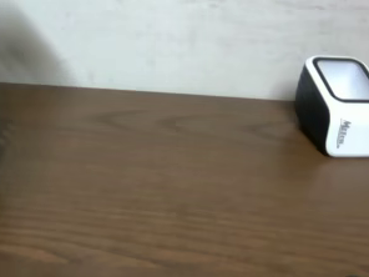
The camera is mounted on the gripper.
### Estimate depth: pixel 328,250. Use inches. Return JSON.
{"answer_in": 14.3}

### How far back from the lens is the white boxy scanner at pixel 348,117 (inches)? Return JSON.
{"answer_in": 19.0}

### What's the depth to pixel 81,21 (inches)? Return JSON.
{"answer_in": 21.9}

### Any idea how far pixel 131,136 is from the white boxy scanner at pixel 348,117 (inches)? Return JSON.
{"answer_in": 9.9}

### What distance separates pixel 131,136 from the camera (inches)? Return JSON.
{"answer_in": 19.4}

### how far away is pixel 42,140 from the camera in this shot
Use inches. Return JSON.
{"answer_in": 18.0}

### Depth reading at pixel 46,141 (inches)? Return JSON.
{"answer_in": 18.0}

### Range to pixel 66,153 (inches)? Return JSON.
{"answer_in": 17.3}

